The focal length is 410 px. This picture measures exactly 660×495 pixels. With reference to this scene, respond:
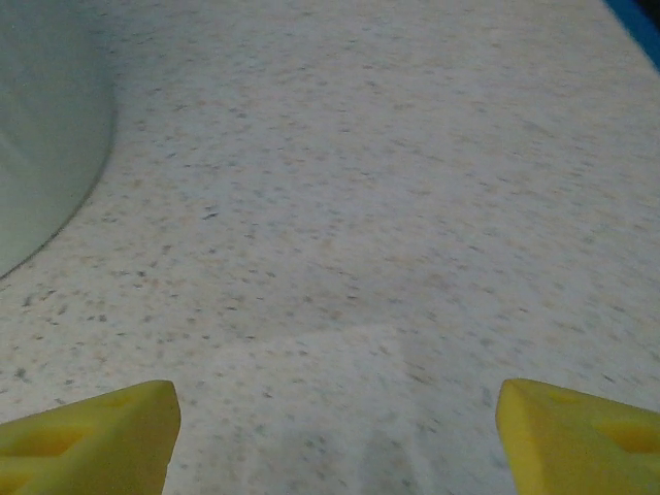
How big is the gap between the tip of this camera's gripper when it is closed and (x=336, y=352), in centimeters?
8.2

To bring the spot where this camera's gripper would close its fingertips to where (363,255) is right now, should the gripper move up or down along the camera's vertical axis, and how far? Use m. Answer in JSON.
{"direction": "up", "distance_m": 0.033}

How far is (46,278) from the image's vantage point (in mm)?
179

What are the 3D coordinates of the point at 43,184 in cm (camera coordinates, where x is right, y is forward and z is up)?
(-12.3, 17.1, 2.9)

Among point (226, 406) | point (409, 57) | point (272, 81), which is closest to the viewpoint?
point (226, 406)

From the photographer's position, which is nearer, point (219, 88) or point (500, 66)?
point (219, 88)

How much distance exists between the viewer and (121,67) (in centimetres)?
24.5

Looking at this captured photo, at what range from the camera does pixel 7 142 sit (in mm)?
149

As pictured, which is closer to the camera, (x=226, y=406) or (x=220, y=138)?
(x=226, y=406)

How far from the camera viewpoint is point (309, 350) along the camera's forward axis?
17.4 centimetres

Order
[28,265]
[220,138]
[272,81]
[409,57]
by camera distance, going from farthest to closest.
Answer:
[409,57] → [272,81] → [220,138] → [28,265]

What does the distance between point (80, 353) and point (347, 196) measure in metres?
0.141

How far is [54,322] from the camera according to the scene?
17.1 centimetres

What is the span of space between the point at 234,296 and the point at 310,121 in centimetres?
11.5

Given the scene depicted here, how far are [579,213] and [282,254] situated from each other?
0.163 m

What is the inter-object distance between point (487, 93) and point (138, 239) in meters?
0.226

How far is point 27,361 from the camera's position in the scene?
0.534 ft

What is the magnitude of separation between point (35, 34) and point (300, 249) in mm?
134

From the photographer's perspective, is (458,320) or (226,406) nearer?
(226,406)

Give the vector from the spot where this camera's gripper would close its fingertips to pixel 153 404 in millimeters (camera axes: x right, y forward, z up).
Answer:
(-38, -11, 3)

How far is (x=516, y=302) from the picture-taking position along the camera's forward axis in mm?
192

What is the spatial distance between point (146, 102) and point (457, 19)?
226 mm

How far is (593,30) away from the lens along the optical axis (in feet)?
0.990

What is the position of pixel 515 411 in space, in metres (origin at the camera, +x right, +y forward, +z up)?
(0.039, 0.086, -0.034)

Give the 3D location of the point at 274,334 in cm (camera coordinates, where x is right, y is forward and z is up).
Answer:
(-2.5, 17.6, -3.6)

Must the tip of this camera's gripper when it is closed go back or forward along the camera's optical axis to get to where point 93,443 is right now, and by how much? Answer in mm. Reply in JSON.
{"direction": "back", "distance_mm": 29}

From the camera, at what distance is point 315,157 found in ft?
0.733
